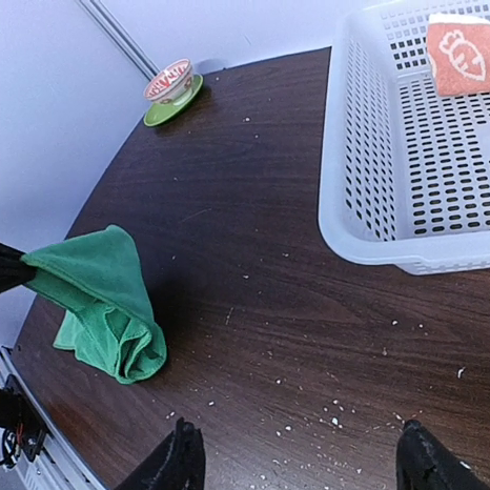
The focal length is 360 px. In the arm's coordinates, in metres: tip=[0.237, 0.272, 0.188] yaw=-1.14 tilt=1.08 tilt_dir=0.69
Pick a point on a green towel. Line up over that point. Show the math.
Green towel: pixel (89, 273)
Where the gripper would land: (403, 449)
Error right in the image ~ -0.216 m
Error up in the image ~ 0.134 m
Image right, in the arm's axes = (cos(yaw), sin(yaw)) = (cos(-1.14), sin(-1.14)) = (0.418, -0.909)
Image up, in the arm's axes = (-sin(yaw), cos(yaw)) = (0.909, 0.418)
Move = error right * image right + error up * image up = -0.216 * (0.418, -0.909) + 0.134 * (0.909, 0.418) = (0.032, 0.252) m
Goal = tip + move = (0.237, 0.272) + (0.032, 0.252) = (0.269, 0.524) m
Length of the move = sqrt(0.032**2 + 0.252**2) = 0.254 m
Already lined up (within 0.02 m)? 0.254 >= 0.02, so no
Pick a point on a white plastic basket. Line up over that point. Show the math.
White plastic basket: pixel (437, 184)
Where the gripper would land: (403, 449)
Error right in the image ~ 0.072 m
Error up in the image ~ 0.219 m
Image right, in the arm's axes = (cos(yaw), sin(yaw)) = (cos(-1.14), sin(-1.14)) = (0.418, -0.909)
Image up, in the arm's axes = (-sin(yaw), cos(yaw)) = (0.909, 0.418)
Move = error right * image right + error up * image up = 0.072 * (0.418, -0.909) + 0.219 * (0.909, 0.418) = (0.229, 0.026) m
Goal = tip + move = (0.237, 0.272) + (0.229, 0.026) = (0.466, 0.298) m
Length of the move = sqrt(0.229**2 + 0.026**2) = 0.230 m
Already lined up (within 0.02 m)? 0.230 >= 0.02, so no
